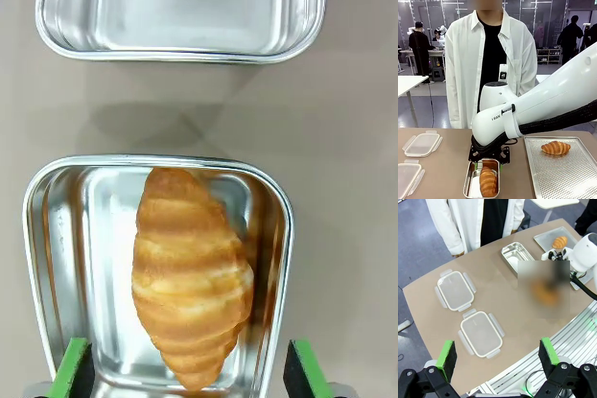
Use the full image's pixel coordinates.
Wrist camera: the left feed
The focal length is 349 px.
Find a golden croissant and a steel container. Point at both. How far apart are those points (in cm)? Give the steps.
Golden croissant: at (190, 274), depth: about 17.4 cm
Steel container: at (37, 267), depth: about 16.6 cm
Offset across the image: about 7.9 cm
Depth offset = 17.4 - 16.6 = 0.8 cm
Total distance = sqrt(offset across the image^2 + depth offset^2) = sqrt(7.9^2 + 0.8^2) = 7.9 cm
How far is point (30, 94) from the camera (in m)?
0.186
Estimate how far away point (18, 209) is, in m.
0.214
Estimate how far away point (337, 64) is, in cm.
16.9
